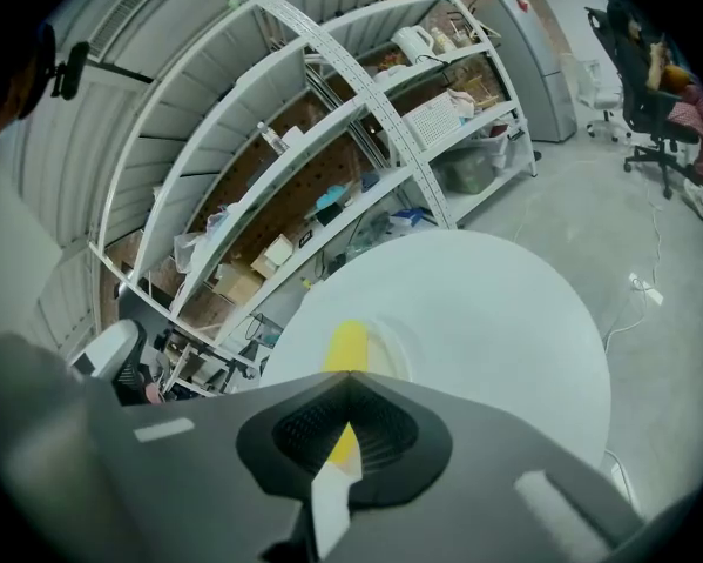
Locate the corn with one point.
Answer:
(349,343)

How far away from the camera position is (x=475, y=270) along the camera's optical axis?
18.4 cm

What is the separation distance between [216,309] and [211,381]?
5.333 ft

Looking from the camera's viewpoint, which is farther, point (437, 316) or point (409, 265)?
point (409, 265)

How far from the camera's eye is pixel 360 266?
1.157 feet

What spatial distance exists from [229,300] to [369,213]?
1.61 m

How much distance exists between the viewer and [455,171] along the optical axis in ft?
3.00

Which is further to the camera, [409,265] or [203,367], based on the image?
[203,367]

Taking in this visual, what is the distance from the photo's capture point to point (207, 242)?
91.0cm

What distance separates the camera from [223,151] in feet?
2.83

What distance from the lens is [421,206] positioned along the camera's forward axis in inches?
49.79

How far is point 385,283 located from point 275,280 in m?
0.93

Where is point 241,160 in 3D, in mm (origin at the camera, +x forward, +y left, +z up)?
(1084, 844, 933)

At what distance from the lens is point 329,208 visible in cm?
93.3

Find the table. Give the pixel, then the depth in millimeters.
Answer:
[489, 340], 136 millimeters

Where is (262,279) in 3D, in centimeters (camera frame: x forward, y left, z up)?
(112.6, 60.3, 1.7)

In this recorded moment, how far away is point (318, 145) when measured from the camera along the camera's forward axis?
110.1cm

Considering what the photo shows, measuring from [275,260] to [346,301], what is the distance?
2.826 ft

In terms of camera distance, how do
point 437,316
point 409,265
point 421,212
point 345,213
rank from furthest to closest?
point 421,212
point 345,213
point 409,265
point 437,316
